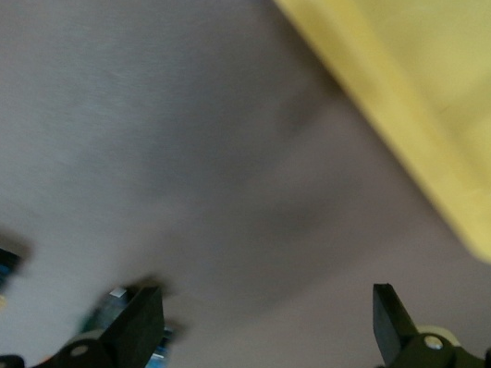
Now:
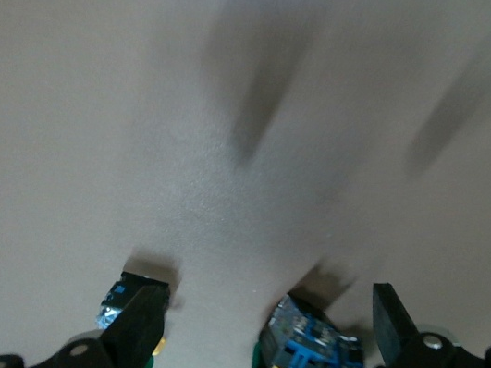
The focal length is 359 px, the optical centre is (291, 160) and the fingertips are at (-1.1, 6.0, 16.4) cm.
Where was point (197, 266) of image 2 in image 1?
[51, 251]
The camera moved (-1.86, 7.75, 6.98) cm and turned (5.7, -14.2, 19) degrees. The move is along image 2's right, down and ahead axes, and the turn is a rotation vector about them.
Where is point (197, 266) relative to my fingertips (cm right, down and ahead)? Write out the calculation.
In image 1: (51, 251)
Lens distortion: small
Corrected for the turn = (51, 251) rotated by (-5.7, 14.2, -19) degrees = (199, 332)
Shift in y = 332 - 266 = 66 px
Pixels from centre = 332 - 160 = 172 px
Depth = (focal length * move down - pixels from centre * move ahead) / shift = (359 * 7.75 - 172 * 6.98) / 66 = (2782.25 - 1200.56) / 66 = 1581.69 / 66 = 24.0 cm
Right of the camera = (x - centre x) * depth / focal length = (197 - 291) * 24.0 / 359 = -6.3 cm
Down from the camera = (y - centre y) * depth / focal length = (266 - 160) * 24.0 / 359 = 7.1 cm
From the fingertips = (right, down, depth) - fingertips = (-6.3, 7.1, 24.0) - (-1.1, 6.0, 16.4) = (-5.2, 1.1, 7.6) cm
Would closing now pinch that exact spot? no
